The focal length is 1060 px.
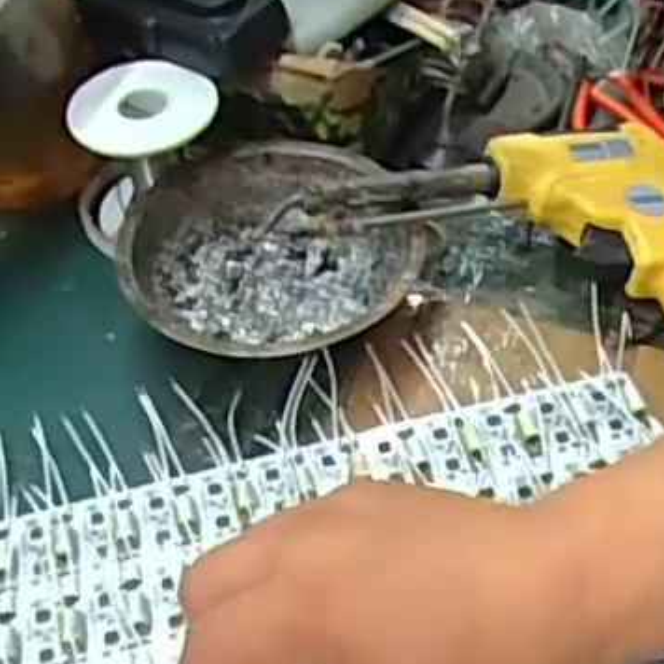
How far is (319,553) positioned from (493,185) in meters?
0.222

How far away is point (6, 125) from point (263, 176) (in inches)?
4.72

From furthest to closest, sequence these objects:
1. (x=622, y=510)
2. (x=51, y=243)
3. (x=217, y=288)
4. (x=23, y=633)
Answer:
(x=51, y=243), (x=217, y=288), (x=23, y=633), (x=622, y=510)

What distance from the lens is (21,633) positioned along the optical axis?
37.5cm

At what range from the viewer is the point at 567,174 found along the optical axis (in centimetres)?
45.6

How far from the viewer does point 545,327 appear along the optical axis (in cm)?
45.2

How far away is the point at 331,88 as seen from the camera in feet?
1.590

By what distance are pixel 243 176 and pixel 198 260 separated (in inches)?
1.78

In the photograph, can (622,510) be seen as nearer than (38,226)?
Yes

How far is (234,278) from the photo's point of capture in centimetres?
45.0

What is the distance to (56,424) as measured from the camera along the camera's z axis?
0.428 meters

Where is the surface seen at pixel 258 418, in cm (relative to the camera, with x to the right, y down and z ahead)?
(-3.0, 3.5, 43.3)

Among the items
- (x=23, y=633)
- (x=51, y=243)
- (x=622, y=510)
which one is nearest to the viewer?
(x=622, y=510)

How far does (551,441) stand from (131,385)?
6.73 inches

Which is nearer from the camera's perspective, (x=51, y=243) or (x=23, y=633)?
(x=23, y=633)

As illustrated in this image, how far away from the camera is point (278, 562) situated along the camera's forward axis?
304 mm

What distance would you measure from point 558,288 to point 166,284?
6.83 inches

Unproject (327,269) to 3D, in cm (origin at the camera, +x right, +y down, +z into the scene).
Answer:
(-0.2, -2.9, 48.5)

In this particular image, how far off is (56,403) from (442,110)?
0.755 feet

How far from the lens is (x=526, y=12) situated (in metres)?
0.594

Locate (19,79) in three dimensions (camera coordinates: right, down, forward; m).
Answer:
(-0.137, -0.112, 0.473)

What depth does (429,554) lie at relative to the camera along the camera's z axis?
29.9 cm
